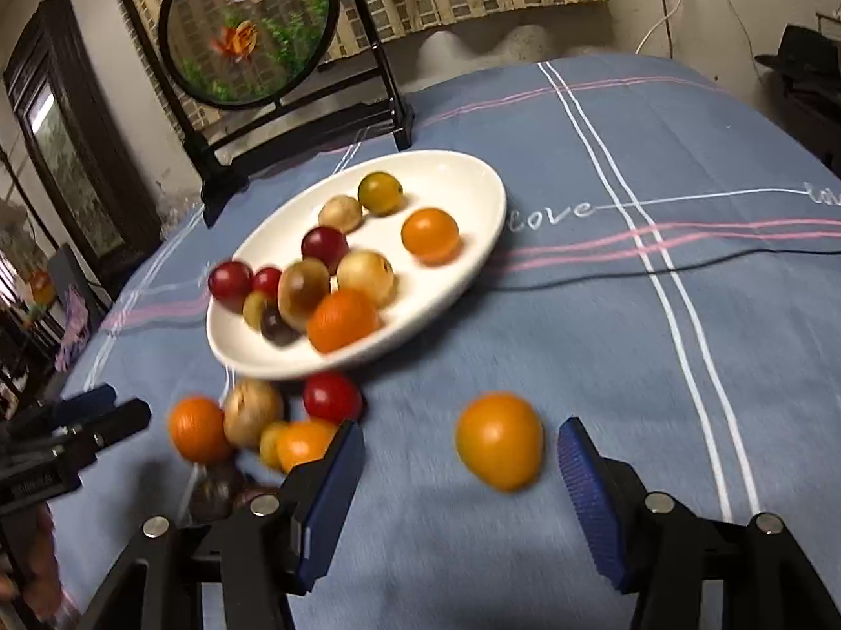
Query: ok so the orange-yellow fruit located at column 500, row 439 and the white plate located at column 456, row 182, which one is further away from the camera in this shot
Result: The white plate
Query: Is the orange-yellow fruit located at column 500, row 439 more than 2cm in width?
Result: Yep
